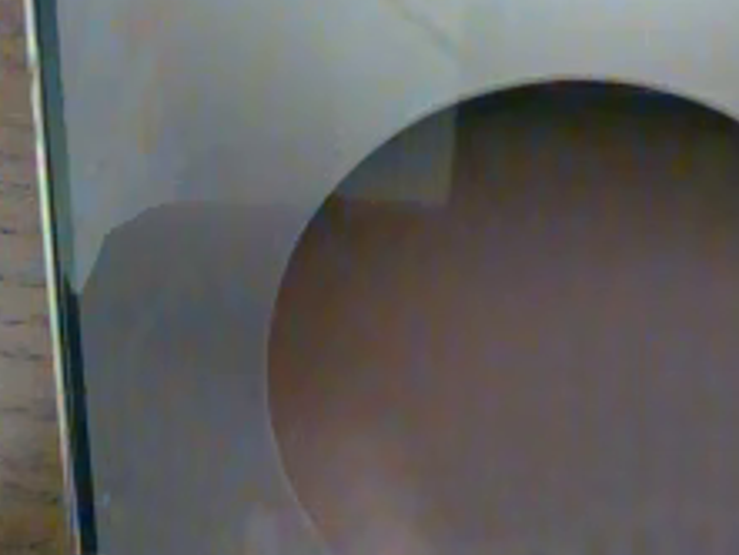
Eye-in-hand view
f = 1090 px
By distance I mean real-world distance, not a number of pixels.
Q1. How much distance lies between the point at (392, 386) and the point at (483, 295), point to point? Roughly is fine.
A1. 0.01 meters

Q2. What's the depth of the point at (483, 295) in this frame? Roughly is fine.
A2. 0.08 meters

Q3. The point at (392, 386) is how far from the camera? Roughly is fine.
A3. 0.08 meters

Q4. What is the depth value of the point at (299, 349)? Roughly is fine.
A4. 0.08 meters

